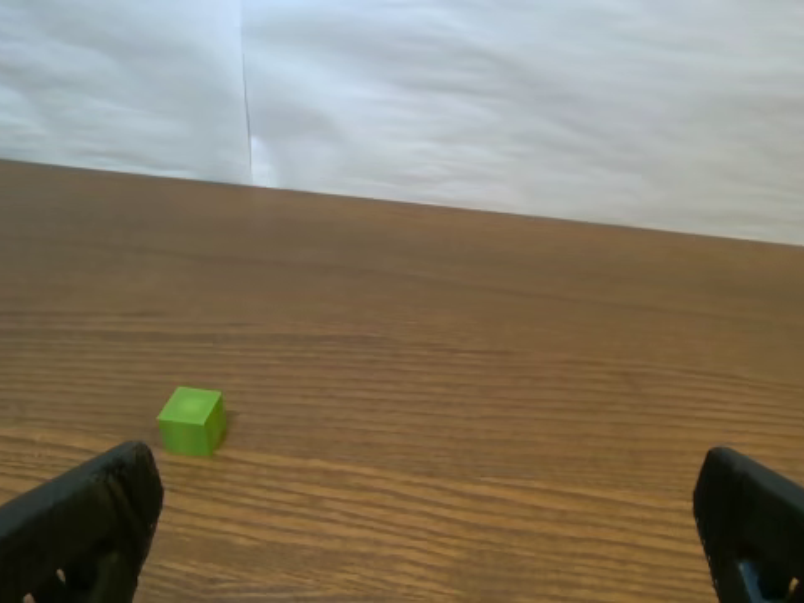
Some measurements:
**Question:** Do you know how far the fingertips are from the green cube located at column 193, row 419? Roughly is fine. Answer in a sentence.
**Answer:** The green cube located at column 193, row 419 lies roughly 24 centimetres from the fingertips.

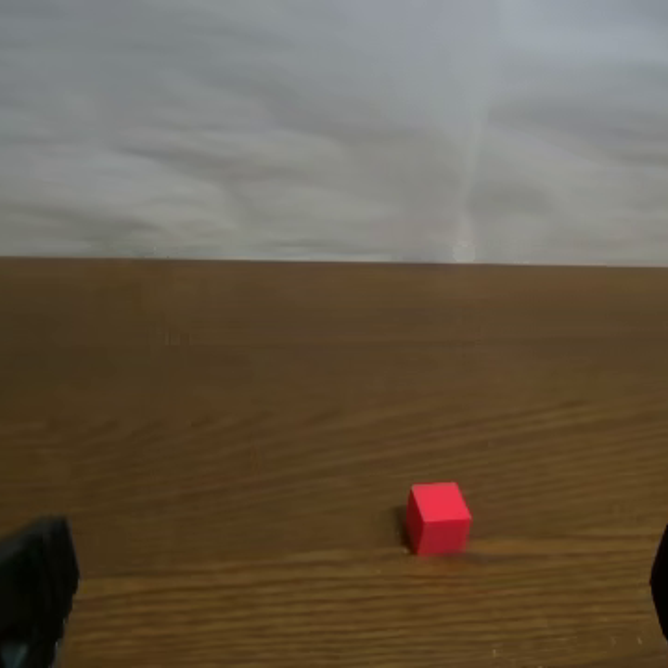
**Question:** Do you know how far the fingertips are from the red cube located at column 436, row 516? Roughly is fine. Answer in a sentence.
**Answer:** The red cube located at column 436, row 516 lies roughly 22 centimetres from the fingertips.

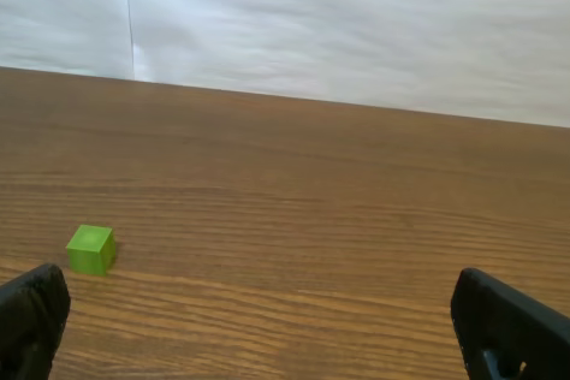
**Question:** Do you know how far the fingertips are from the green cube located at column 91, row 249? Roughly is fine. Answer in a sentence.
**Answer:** The green cube located at column 91, row 249 lies roughly 23 centimetres from the fingertips.

